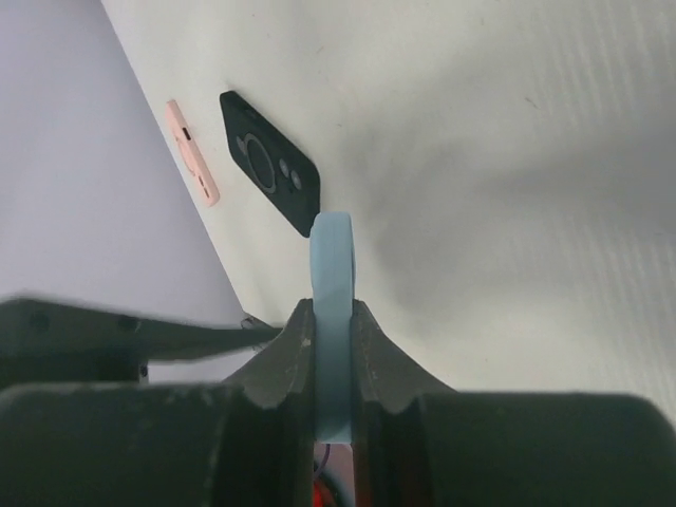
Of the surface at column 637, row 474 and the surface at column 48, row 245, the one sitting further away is the surface at column 48, row 245.
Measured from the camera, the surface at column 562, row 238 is 15.7 cm away.
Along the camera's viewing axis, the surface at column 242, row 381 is 7.8 cm out.
